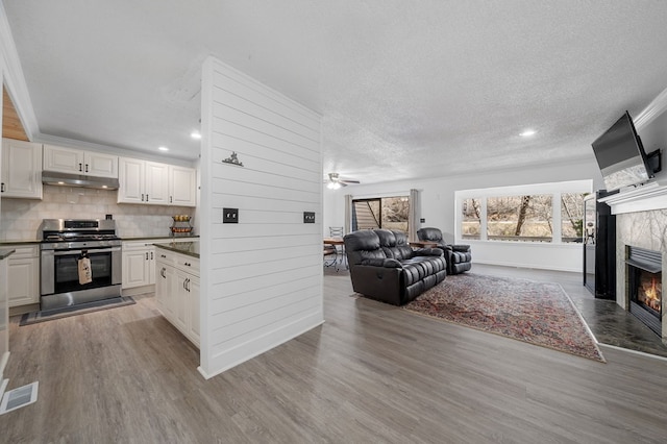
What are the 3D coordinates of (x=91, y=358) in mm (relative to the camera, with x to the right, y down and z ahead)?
(-2086, 1171, 2182)

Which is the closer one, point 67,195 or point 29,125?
point 29,125

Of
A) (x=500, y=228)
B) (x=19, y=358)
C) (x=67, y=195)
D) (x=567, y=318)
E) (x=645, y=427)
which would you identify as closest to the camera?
(x=645, y=427)

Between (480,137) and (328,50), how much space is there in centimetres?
303

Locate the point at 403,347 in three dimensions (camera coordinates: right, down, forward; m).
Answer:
(0.66, 1.18, 2.37)

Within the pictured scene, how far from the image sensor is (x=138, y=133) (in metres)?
3.71

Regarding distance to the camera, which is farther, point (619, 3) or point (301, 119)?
point (301, 119)

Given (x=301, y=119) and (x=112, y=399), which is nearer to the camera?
(x=112, y=399)

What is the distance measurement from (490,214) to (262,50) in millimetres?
7090

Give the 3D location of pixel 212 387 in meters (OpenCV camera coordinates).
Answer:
(-0.87, 1.18, 1.81)

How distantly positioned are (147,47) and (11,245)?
3.24 metres

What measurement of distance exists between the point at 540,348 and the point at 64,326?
4.95 metres

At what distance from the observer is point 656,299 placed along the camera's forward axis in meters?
2.76

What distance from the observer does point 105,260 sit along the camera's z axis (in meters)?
3.79

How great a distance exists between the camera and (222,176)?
2.05 m

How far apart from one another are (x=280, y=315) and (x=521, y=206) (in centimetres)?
686

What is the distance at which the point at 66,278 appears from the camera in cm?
346

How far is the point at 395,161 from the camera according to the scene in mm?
5441

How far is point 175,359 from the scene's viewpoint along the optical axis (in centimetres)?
217

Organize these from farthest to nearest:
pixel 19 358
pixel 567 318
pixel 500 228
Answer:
pixel 500 228 → pixel 567 318 → pixel 19 358

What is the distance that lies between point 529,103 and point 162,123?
14.7 feet

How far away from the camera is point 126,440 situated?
1.37 metres

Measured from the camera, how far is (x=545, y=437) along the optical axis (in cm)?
139
